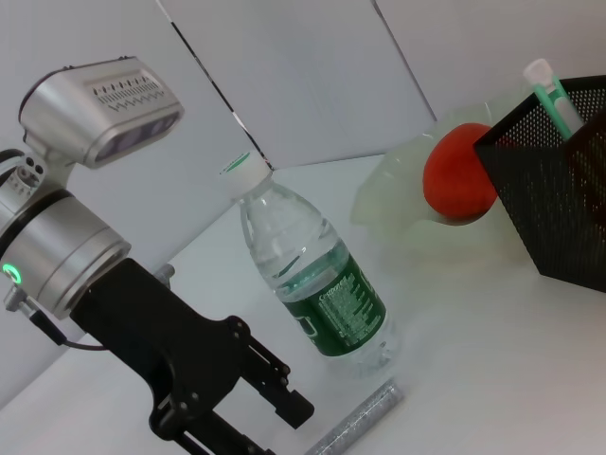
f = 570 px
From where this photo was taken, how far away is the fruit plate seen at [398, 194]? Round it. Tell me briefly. I'd estimate 56 cm.
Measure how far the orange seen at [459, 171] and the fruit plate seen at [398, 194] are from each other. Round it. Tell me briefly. Looks like 8 cm.
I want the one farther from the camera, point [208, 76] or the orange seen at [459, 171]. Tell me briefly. That's point [208, 76].
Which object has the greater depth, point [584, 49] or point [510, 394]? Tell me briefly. I think point [584, 49].
